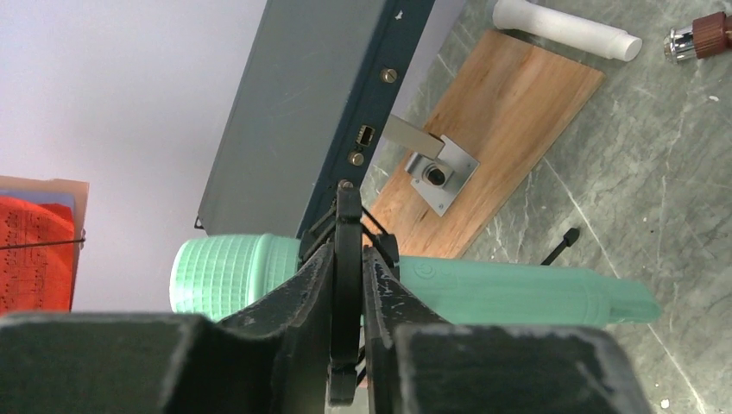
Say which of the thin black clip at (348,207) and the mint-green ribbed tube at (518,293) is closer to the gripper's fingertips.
thin black clip
